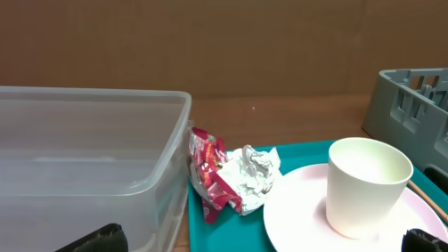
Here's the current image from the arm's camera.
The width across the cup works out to 67 millimeters.
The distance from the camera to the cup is 245 millimeters.
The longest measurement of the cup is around 95 millimeters.
